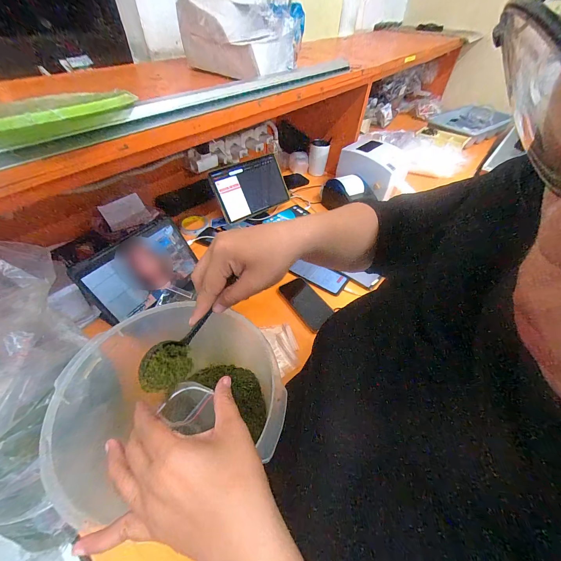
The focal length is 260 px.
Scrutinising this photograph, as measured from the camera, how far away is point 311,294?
0.780 meters

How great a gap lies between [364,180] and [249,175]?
408 mm

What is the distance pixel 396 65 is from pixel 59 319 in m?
1.246

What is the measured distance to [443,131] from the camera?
1364mm

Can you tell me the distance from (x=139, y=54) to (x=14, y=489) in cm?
103.0

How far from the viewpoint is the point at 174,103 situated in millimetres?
410

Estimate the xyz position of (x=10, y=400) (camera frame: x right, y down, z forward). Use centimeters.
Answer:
(-29.0, 12.8, 28.4)

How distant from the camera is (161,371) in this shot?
9.07 inches

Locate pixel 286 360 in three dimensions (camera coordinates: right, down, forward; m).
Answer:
(0.013, 0.173, 0.572)

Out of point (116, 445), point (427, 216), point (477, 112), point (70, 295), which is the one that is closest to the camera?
point (116, 445)

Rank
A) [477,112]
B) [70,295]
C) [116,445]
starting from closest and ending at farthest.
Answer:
1. [116,445]
2. [70,295]
3. [477,112]

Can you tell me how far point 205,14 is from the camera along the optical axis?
543mm

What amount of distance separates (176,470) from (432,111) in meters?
2.251

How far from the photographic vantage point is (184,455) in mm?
195

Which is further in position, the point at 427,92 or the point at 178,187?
the point at 427,92

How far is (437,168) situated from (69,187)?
4.575 feet

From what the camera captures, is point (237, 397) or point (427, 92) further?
point (427, 92)

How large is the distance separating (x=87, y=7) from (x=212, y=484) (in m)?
1.167

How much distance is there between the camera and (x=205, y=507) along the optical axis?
0.181 metres

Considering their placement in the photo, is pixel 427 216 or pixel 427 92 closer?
pixel 427 216

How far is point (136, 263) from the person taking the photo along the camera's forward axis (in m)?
0.602

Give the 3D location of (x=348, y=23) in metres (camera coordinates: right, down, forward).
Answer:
(0.393, -1.490, 1.532)

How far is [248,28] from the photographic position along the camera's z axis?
53.4 centimetres
